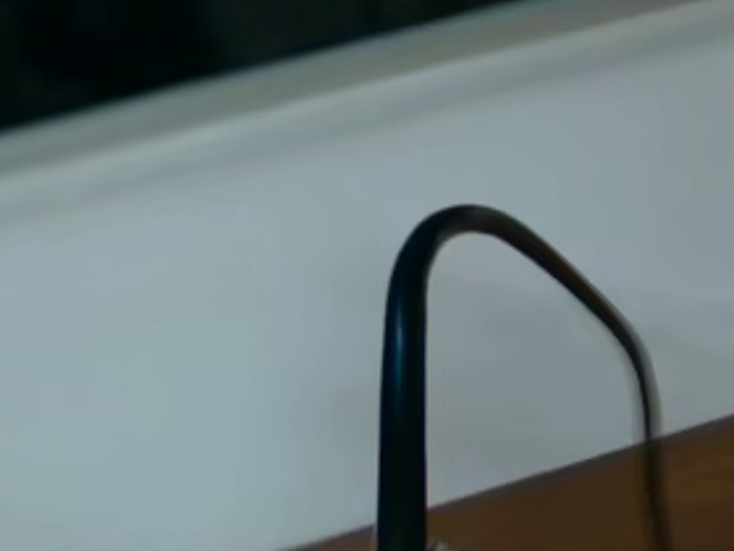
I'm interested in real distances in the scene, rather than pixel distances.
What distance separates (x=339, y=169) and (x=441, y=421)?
0.765 ft

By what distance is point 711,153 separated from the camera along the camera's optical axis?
0.55 meters

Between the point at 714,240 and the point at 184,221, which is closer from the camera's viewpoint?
the point at 184,221

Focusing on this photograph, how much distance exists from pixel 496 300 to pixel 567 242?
0.06 m

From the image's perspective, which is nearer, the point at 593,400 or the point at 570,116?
the point at 570,116

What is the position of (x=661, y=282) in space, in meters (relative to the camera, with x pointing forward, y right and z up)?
(0.605, 0.211, -0.005)

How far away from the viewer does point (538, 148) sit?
516mm

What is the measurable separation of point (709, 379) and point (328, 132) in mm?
395

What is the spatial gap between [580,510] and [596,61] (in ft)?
1.19

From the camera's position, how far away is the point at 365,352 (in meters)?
0.58

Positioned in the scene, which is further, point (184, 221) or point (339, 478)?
point (339, 478)

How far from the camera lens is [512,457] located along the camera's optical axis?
682mm

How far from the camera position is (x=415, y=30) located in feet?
1.67

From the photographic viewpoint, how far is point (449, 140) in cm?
50.0

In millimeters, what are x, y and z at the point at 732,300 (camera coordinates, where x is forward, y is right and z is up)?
(634, 274, -19)

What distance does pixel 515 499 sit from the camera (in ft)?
2.27

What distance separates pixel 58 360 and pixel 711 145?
1.417ft

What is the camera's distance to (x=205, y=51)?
1.714 ft

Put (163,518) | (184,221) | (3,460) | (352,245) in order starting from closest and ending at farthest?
(184,221), (352,245), (3,460), (163,518)

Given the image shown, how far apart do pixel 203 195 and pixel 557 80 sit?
212 mm

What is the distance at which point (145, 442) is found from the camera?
1.900 feet

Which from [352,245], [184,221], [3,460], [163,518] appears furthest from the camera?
[163,518]

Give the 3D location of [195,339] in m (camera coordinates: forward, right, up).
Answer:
(0.538, -0.108, -0.041)
